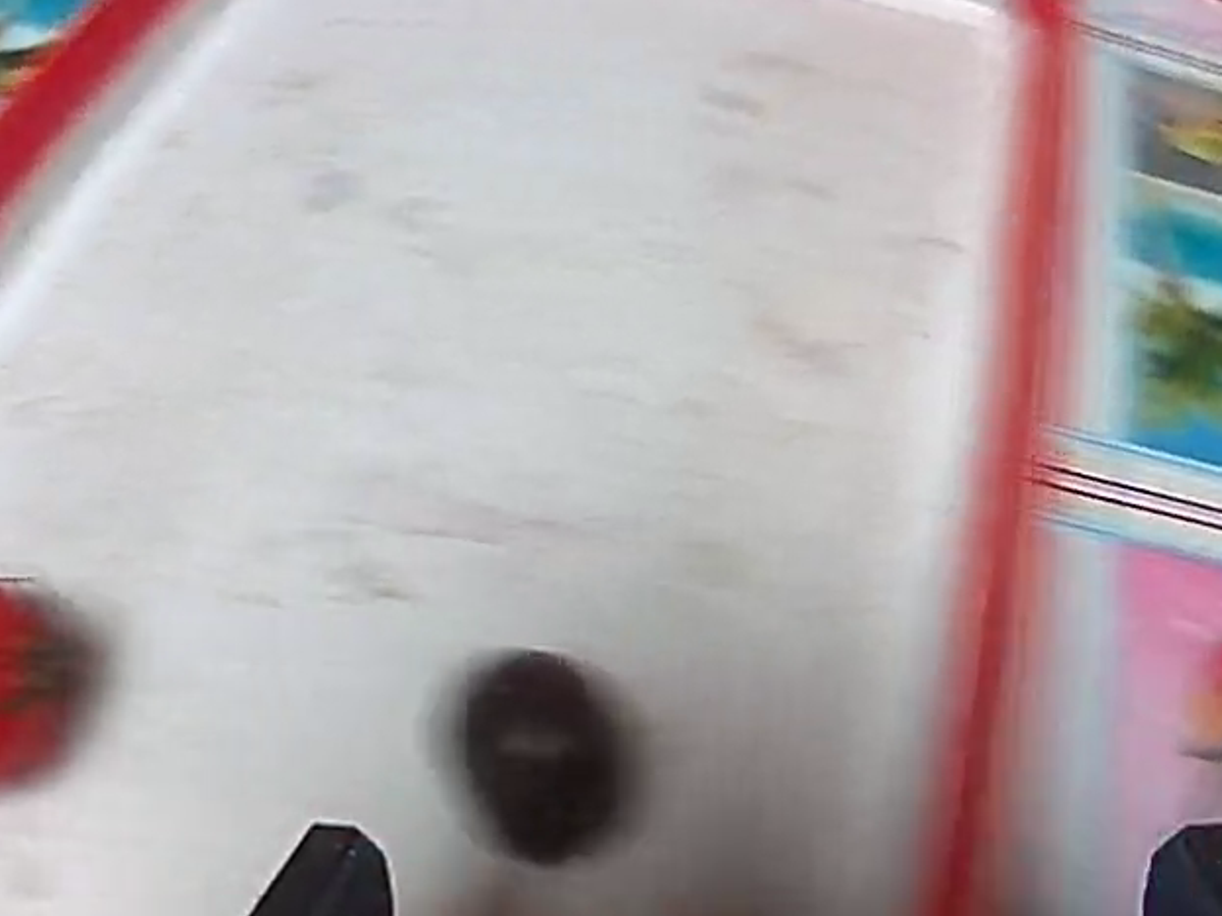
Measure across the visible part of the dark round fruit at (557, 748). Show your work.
True size ≈ 2.2 cm
Edge pixels: (465, 790), (622, 719)
Size in pixels = √((622 − 465)² + (790 − 719)²) = 172 px
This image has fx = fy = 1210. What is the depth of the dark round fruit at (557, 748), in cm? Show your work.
Depth = focal length × true size / size in pixels = 1210 × 2.2 / 172 = 15.5 cm
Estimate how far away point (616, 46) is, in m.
0.255
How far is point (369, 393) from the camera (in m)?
0.196
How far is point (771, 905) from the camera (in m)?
0.159
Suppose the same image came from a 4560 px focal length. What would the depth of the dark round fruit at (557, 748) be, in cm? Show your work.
Depth = focal length × true size / size in pixels = 4560 × 2.2 / 172 = 58.3 cm
